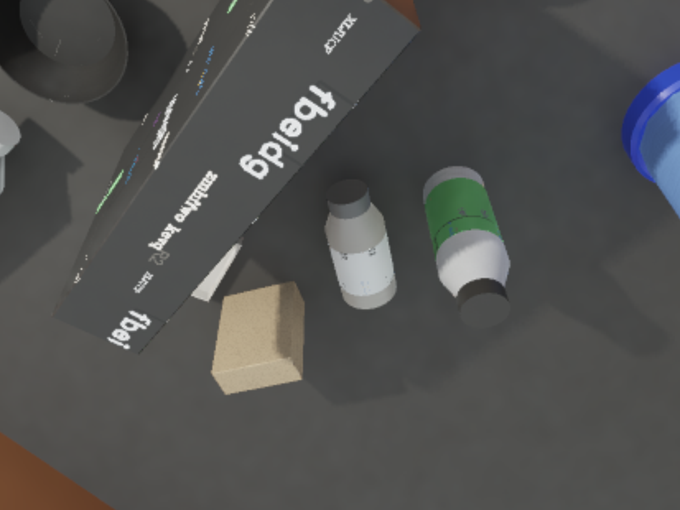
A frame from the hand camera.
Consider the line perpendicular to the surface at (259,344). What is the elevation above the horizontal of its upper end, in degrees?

0

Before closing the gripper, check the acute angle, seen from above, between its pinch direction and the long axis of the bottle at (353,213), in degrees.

77

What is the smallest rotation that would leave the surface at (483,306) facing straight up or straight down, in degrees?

0

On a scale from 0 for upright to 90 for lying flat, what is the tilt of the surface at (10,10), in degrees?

30

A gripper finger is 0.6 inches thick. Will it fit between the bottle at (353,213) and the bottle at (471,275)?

yes

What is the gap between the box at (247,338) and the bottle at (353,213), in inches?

1.6

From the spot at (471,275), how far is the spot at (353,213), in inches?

3.9

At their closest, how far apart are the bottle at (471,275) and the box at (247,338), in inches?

5.1

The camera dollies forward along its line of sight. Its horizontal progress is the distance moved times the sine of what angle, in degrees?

41

